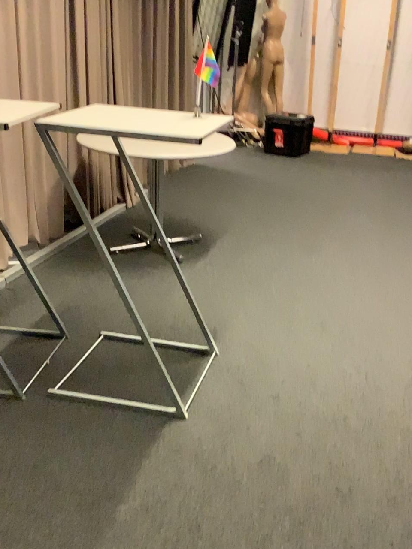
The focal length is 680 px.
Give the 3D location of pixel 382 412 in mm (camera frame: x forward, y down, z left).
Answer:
(2794, 572, -729)

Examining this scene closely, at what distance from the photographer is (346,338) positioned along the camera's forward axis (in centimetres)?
343

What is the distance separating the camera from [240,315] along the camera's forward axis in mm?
3616

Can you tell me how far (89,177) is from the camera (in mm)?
4750

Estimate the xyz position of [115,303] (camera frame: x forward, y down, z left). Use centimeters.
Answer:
(371, 16, 49)

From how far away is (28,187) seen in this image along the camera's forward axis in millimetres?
4199

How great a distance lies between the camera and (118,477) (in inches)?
91.9

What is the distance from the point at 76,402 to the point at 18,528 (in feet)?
2.39

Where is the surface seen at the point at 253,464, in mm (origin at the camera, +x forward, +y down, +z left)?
(2433, 682, -170)

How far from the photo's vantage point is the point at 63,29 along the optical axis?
436 cm

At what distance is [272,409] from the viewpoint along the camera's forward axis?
278 cm

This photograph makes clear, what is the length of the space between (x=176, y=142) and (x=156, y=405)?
181 centimetres

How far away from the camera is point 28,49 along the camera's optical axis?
4.02 meters

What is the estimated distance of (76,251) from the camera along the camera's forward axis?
4382mm

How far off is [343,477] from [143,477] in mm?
700
